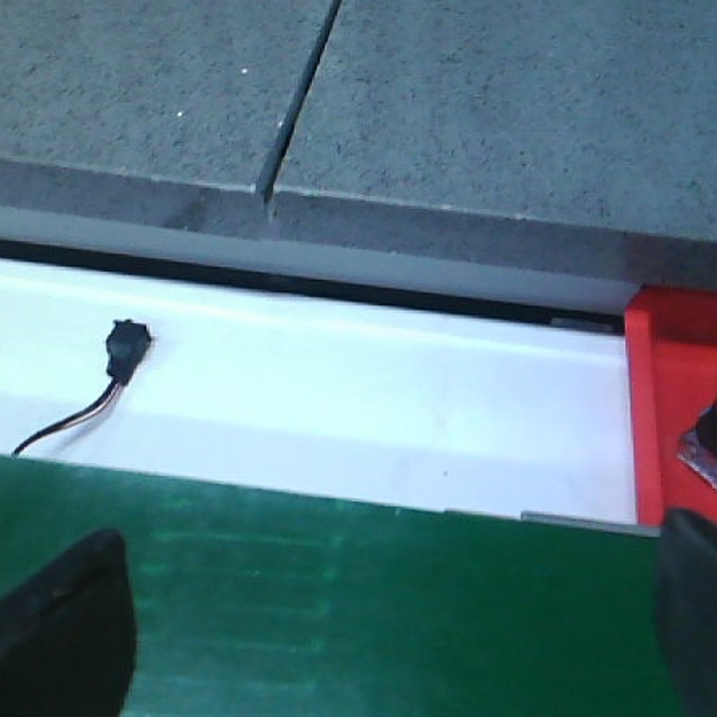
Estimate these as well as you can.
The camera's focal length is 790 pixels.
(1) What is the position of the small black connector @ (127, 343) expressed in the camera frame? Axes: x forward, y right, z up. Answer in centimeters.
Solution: (47.1, -15.3, 1.2)
